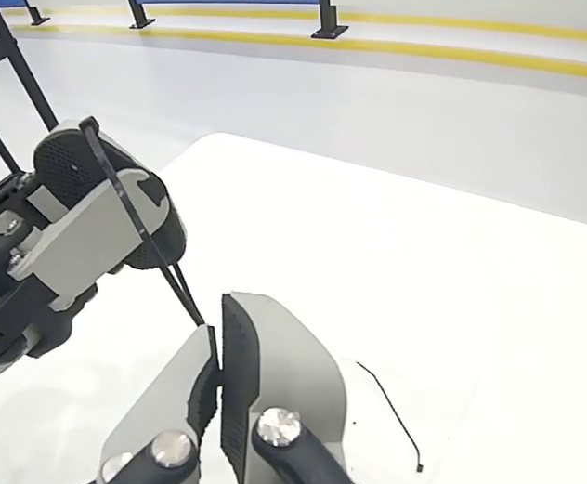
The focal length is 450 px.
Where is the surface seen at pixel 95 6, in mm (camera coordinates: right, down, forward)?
(-1535, -1796, 3534)

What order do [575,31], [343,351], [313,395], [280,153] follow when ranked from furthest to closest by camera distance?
[575,31] > [280,153] > [343,351] > [313,395]

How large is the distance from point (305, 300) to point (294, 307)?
1.2 cm

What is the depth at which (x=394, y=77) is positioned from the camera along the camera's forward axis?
2.09 metres

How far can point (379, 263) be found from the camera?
44.8 cm

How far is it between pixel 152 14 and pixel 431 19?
6.532 feet

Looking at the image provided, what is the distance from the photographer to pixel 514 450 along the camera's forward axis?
306 millimetres

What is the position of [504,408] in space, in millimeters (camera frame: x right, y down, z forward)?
(150, 122, 329)

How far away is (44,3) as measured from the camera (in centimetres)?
376.9

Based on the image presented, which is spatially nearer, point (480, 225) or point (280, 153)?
point (480, 225)

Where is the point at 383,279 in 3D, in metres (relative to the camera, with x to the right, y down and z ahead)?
(0.081, 0.040, 0.431)

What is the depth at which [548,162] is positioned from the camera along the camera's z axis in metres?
1.52

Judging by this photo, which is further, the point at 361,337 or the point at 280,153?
the point at 280,153

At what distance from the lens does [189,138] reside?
2059 millimetres

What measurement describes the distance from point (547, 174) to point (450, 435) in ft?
4.51

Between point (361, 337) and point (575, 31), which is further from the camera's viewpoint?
point (575, 31)

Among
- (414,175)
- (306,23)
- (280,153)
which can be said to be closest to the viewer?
(280,153)

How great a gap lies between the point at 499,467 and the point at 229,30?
295.3cm

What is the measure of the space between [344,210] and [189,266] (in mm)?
178

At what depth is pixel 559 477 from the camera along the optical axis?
291 millimetres

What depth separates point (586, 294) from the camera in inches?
15.40

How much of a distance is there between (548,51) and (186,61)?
1.83 metres

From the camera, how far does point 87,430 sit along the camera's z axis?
353 mm
